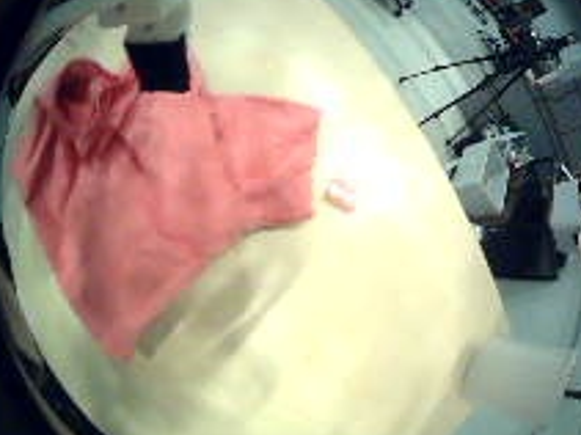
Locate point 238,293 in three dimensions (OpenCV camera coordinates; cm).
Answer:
(-5.7, 7.8, 21.5)

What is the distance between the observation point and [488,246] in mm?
839

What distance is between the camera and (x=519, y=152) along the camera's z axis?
843 mm

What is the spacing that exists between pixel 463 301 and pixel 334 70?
452mm

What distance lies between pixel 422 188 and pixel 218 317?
1.051 feet

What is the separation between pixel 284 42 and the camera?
24.8 centimetres

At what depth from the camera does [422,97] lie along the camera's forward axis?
1260 mm

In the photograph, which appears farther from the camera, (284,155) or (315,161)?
(315,161)

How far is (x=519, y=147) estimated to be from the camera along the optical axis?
841mm

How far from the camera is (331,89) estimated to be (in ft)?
0.835

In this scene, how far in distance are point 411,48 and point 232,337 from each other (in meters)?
2.312

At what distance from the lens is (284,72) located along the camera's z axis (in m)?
0.244

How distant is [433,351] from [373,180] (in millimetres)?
298

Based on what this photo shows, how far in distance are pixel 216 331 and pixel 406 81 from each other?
1.844 m

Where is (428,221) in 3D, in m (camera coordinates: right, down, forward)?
(0.206, 0.009, 0.266)

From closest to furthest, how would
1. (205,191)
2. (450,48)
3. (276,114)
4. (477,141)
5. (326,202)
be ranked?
(205,191), (276,114), (326,202), (477,141), (450,48)

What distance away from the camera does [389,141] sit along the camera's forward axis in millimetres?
265

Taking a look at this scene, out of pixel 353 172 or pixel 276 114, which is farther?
pixel 353 172

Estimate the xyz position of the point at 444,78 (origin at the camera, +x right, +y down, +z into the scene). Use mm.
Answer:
(1406, -1390, 1360)

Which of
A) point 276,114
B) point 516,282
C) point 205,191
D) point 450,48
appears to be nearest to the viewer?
point 205,191

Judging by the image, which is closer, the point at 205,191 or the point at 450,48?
the point at 205,191

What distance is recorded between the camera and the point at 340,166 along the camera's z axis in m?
0.248

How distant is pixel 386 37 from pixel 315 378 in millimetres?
2178
